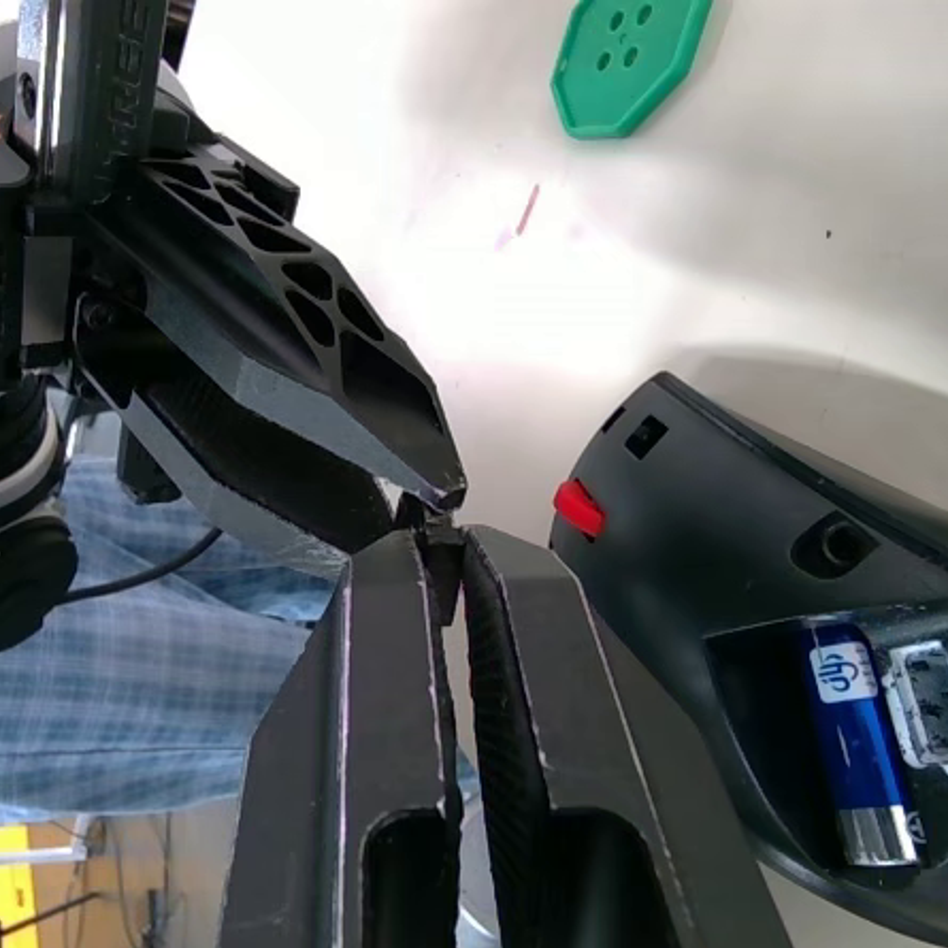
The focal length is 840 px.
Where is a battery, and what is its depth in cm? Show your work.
Pixel: (846, 736)
Edge pixels: (833, 624), (887, 866)
Span in the image = √((887 - 833)² + (866 - 624)²) = 248 px
Actual span ≈ 3.4 cm
Distance = focal length · actual span / span in the image = 840 · 3.4 / 248 = 11.5 cm
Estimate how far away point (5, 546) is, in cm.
30.6
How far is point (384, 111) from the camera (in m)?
0.309
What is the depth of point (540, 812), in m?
0.059
